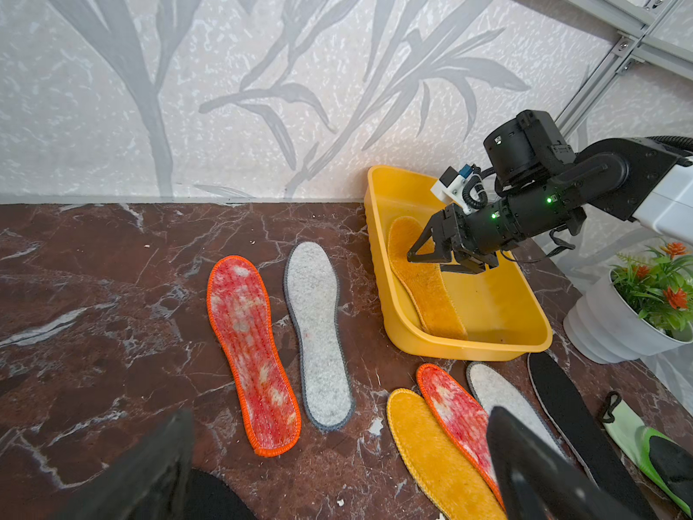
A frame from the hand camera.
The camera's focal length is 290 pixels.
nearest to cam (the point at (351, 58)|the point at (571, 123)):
point at (351, 58)
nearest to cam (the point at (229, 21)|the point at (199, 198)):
point at (229, 21)
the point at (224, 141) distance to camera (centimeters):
45.1
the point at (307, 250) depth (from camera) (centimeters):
46.2
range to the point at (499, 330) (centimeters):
48.2
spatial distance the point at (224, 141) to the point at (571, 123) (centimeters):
73.8
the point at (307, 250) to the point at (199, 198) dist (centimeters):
20.3
